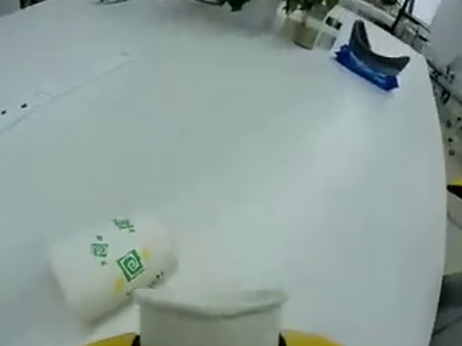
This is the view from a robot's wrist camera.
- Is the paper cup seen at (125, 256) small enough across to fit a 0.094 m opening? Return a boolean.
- true
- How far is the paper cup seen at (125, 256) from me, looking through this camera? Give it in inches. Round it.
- 7 in
